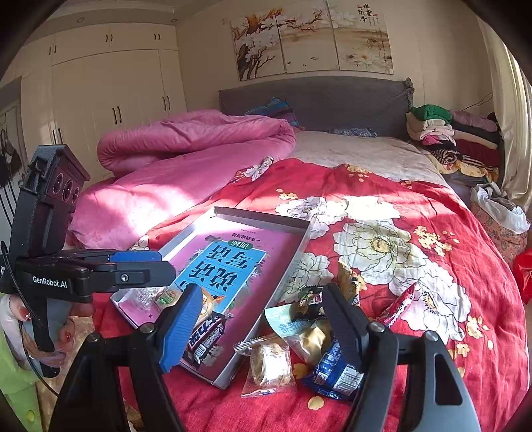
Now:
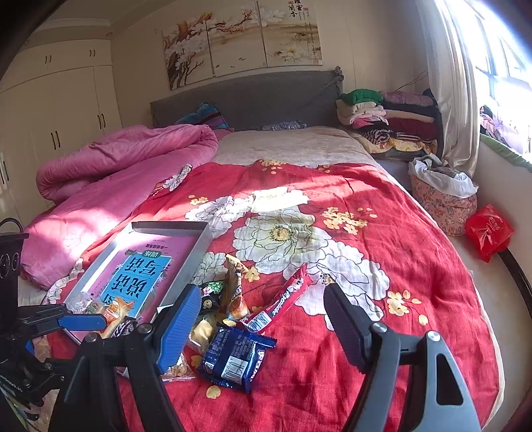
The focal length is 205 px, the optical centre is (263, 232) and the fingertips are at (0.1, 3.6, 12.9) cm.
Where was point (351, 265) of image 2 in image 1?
[445, 287]
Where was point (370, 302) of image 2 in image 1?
[455, 323]
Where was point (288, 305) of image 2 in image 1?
[398, 319]
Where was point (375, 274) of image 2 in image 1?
[462, 298]
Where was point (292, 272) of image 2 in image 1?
[398, 286]
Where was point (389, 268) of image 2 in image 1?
[471, 293]
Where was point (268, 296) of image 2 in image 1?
[378, 308]
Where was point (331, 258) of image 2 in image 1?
[429, 277]
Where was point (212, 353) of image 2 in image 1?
[327, 363]
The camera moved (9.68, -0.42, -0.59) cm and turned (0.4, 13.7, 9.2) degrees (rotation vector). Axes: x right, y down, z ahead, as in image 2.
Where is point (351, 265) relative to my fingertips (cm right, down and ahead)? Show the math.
Same point in image 1: (445, 287)
Lens distortion: too large to triangulate
Estimated depth ~ 26.5 cm
Right of the camera ~ 12.4 cm
Down from the camera ~ 4.6 cm
Offset = (right, down, depth) - fingertips = (12.4, 4.6, 26.5) - (0.1, 3.6, 12.9) = (12.3, 1.0, 13.6) cm
Between the fingers? no
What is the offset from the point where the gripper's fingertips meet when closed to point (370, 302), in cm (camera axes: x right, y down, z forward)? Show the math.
Same point in image 1: (455, 323)
Lens distortion: too large to triangulate
Estimated depth ~ 22.7 cm
Right of the camera ~ 13.7 cm
Down from the camera ~ 9.0 cm
Offset = (right, down, depth) - fingertips = (13.7, 9.0, 22.7) - (0.1, 3.6, 12.9) = (13.6, 5.4, 9.8) cm
Between the fingers? no
